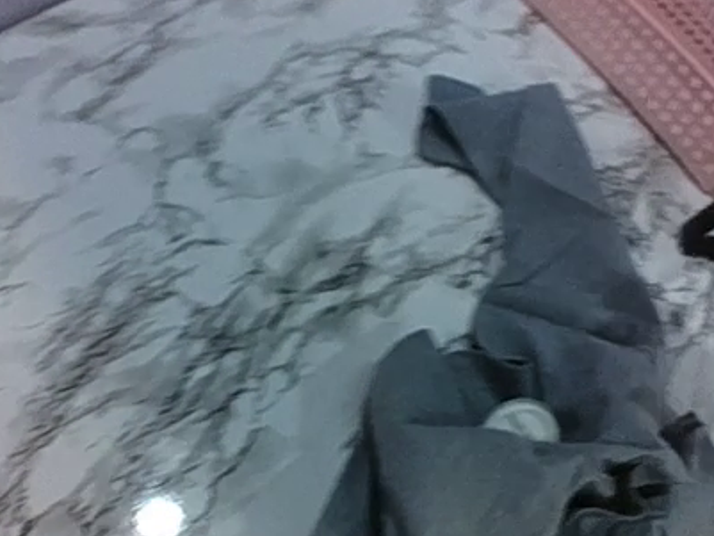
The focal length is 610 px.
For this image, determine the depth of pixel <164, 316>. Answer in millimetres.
311 millimetres.
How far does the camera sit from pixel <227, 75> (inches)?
15.9 inches.
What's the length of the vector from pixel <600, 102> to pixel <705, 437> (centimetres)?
30.0 centimetres.
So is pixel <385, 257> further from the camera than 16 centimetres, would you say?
Yes.
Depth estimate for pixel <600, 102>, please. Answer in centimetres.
50.1 centimetres.
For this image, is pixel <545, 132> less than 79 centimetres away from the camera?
Yes.
